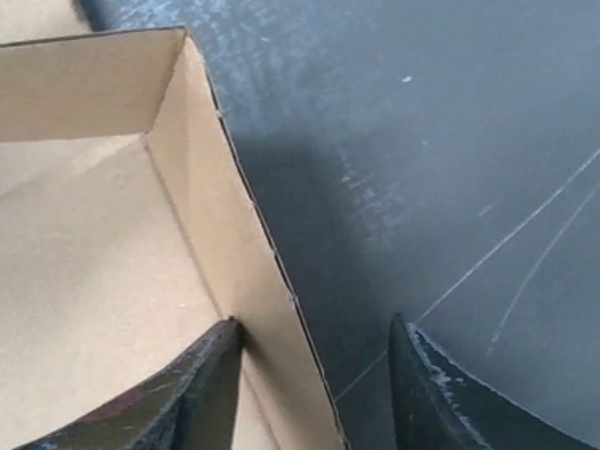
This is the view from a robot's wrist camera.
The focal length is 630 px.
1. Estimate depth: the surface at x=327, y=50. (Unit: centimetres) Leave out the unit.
15.5
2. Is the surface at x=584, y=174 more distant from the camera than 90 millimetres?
Yep
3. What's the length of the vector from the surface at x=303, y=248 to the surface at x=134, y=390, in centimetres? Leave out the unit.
6.7
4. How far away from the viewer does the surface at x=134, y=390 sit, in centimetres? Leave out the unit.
10.1
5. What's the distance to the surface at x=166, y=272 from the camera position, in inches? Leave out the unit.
6.5
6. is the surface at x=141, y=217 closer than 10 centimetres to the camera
Nope
